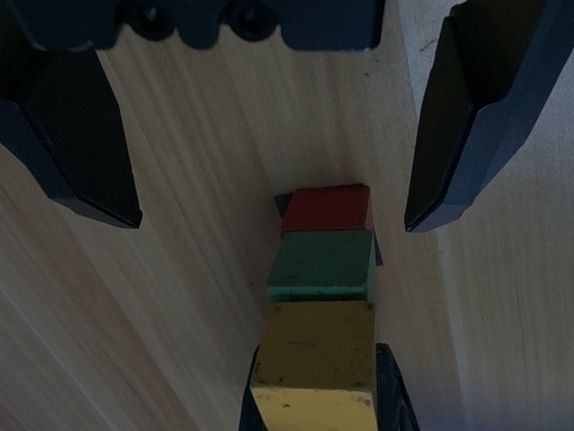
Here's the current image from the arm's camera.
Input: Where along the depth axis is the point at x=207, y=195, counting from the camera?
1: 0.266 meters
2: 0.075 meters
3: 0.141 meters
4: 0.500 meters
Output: 1: 0.266 meters
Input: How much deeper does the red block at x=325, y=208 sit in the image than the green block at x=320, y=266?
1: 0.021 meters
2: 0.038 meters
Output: 2: 0.038 meters
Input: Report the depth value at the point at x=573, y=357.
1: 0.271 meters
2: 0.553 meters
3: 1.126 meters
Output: 1: 0.271 meters
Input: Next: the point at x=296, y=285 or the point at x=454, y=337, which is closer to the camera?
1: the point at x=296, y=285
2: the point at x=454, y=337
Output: 1: the point at x=296, y=285
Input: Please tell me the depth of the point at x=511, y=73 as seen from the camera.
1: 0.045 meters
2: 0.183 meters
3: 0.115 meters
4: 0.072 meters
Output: 4: 0.072 meters
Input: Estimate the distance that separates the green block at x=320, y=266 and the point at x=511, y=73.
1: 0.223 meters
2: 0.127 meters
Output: 2: 0.127 meters
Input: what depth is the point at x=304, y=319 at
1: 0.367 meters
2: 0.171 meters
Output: 2: 0.171 meters
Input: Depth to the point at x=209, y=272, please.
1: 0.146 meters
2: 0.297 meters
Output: 2: 0.297 meters
